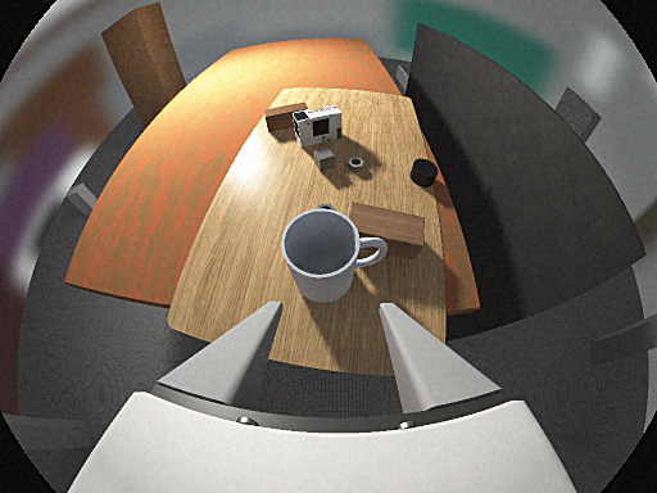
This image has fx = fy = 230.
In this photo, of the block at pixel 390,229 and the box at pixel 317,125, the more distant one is the box.
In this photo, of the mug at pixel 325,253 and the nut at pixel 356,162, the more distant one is the nut.
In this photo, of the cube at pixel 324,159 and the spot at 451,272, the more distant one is the cube at pixel 324,159.
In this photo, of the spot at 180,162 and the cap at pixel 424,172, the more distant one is the spot at 180,162.
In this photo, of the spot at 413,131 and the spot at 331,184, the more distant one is the spot at 413,131.
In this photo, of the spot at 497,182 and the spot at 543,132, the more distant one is the spot at 497,182.
